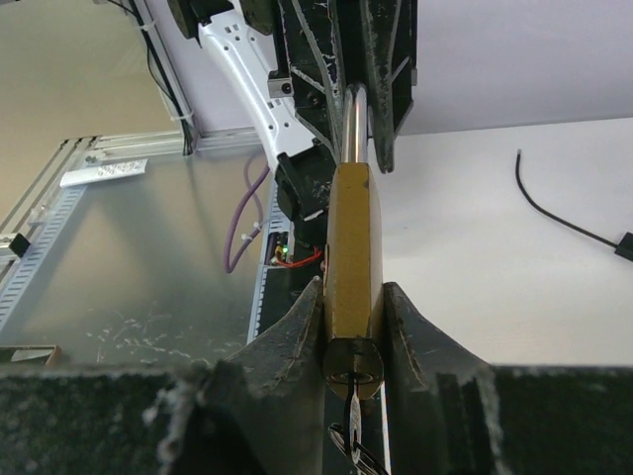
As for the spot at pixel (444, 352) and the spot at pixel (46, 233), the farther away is the spot at pixel (46, 233).
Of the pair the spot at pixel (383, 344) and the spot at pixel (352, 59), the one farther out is the spot at pixel (352, 59).
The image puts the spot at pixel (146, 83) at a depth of 1.083 m.
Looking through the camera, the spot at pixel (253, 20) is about 0.330 m away.
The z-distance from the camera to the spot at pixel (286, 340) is 0.092 m.
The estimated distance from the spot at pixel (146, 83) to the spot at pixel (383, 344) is 1.137 m.
